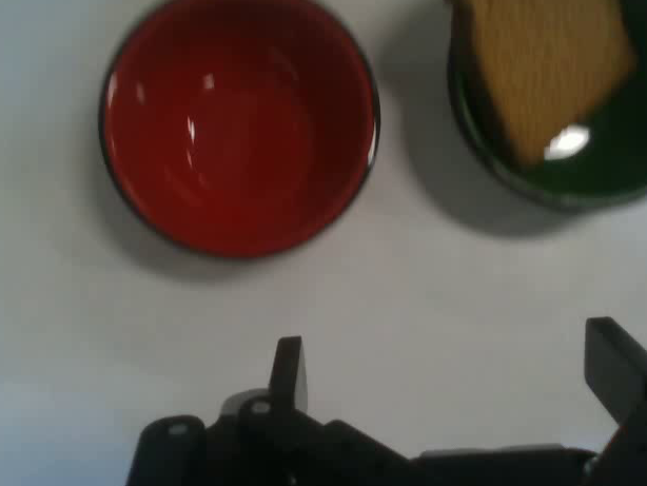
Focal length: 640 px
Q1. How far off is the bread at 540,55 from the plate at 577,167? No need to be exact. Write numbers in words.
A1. eight centimetres

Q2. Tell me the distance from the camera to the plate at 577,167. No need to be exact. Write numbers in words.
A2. thirty-eight centimetres

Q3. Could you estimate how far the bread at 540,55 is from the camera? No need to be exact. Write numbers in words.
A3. thirty-four centimetres

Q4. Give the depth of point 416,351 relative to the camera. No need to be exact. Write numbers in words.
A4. thirty-nine centimetres

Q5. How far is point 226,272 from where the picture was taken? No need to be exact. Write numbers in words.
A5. thirty-nine centimetres

